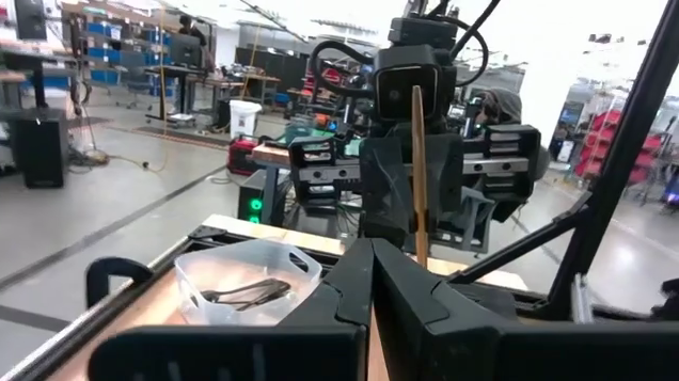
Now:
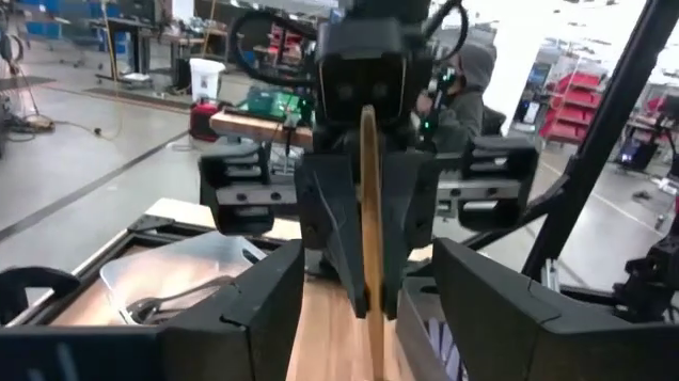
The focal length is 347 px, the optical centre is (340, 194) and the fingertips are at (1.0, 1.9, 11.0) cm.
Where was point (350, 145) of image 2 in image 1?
[399, 131]
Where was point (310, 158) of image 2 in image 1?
[370, 140]
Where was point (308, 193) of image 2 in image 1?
[368, 165]
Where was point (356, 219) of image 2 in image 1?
[406, 178]
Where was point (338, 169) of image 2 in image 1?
[392, 145]
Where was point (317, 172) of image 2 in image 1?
[376, 149]
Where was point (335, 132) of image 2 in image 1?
[386, 126]
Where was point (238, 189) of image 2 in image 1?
[315, 169]
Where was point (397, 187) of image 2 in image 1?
[434, 157]
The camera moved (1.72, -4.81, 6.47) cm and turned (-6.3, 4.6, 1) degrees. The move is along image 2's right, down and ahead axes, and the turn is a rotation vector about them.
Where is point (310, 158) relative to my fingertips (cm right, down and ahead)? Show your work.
Same point in image 1: (370, 140)
Lens distortion: small
With the camera's turn undone = (370, 140) rotated by (6.3, -4.6, -1) degrees = (341, 100)
Parallax in y = 100 − 158 = -58 px
Pixels from centre = 100 − 194 = -94 px
Depth = (focal length × move down − pixels from centre × move ahead) / parallax = (347 × (-4.81) − (-94) × 6.47) / (-58) = (-1669.07 − (-608.18)) / (-58) = -1060.89 / (-58) = 18.3 cm
Right of the camera = (x − centre x) × depth / focal length = (310 − 340) × 18.3 / 347 = -1.6 cm
Down from the camera = (y − centre y) × depth / focal length = (158 − 194) × 18.3 / 347 = -1.9 cm
From the fingertips = (right, down, depth) − fingertips = (-1.6, -1.9, 18.3) − (1.0, 1.9, 11.0) = (-2.6, -3.8, 7.3) cm
If I closed now, would that point be between the fingertips? no
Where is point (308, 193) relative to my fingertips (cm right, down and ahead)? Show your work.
Same point in image 1: (368, 165)
Lens distortion: small
With the camera's turn undone = (368, 165) rotated by (6.3, -4.6, -1) degrees = (339, 126)
Parallax in y = 126 − 193 = -67 px
Pixels from centre = 126 − 194 = -68 px
Depth = (focal length × move down − pixels from centre × move ahead) / parallax = (347 × (-4.81) − (-68) × 6.47) / (-67) = (-1669.07 − (-439.96)) / (-67) = -1229.11 / (-67) = 18.3 cm
Right of the camera = (x − centre x) × depth / focal length = (308 − 340) × 18.3 / 347 = -1.7 cm
Down from the camera = (y − centre y) × depth / focal length = (193 − 194) × 18.3 / 347 = -0.1 cm
From the fingertips = (right, down, depth) − fingertips = (-1.7, -0.1, 18.3) − (1.0, 1.9, 11.0) = (-2.7, -2.0, 7.3) cm
If I closed now, would that point be between the fingertips? no
